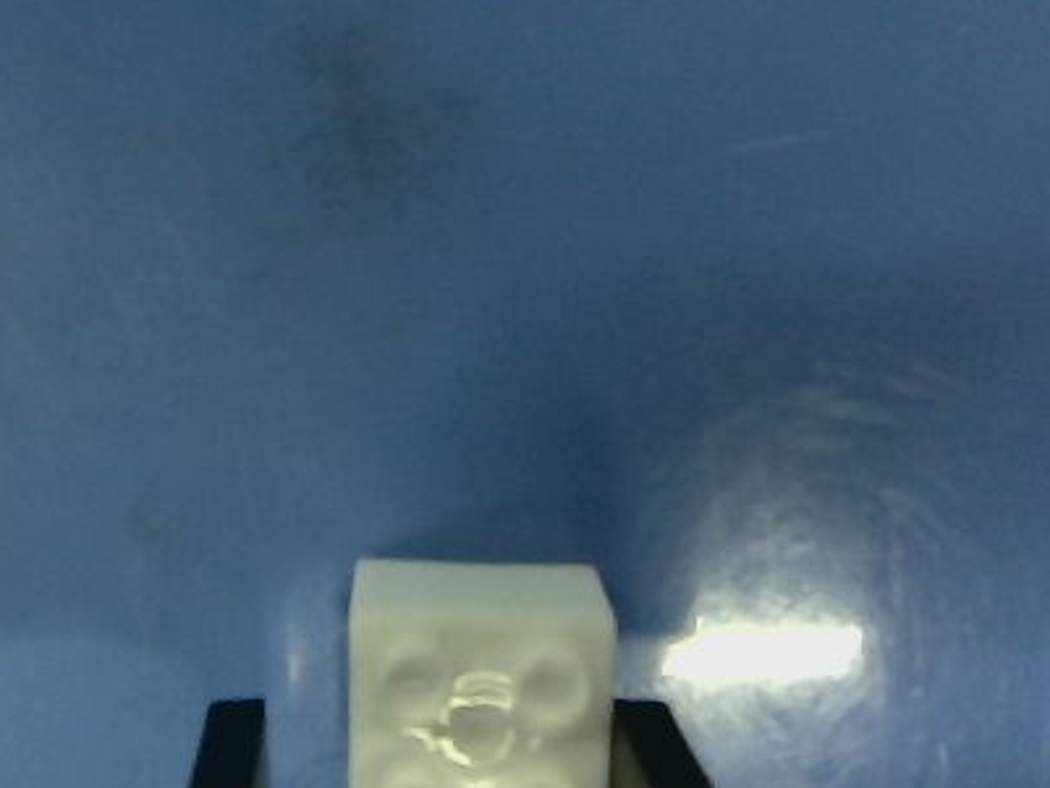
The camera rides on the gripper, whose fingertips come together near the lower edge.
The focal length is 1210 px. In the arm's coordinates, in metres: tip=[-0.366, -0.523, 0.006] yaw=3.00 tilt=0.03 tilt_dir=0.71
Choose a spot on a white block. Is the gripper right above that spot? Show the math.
White block: at (475, 742)
Where the gripper would land: (449, 758)
Offset right in the picture ≈ 0.003 m
Offset up in the picture ≈ 0.009 m
Picture right, in the arm's axes = (cos(yaw), sin(yaw)) = (cos(3.00), sin(3.00)) = (-0.990, 0.141)
Picture up, in the arm's axes = (-sin(yaw), cos(yaw)) = (-0.141, -0.990)
Move = offset right × picture right + offset up × picture up = 0.003 × (-0.990, 0.141) + 0.009 × (-0.141, -0.990) = (-0.004, -0.008) m
Target = tip + move = (-0.366, -0.523) + (-0.004, -0.008) = (-0.370, -0.531) m
Distance to move = √((-0.004)² + (-0.008)²) = 0.009 m
Lined up (within 0.02 m)? 0.009 < 0.02, so yes
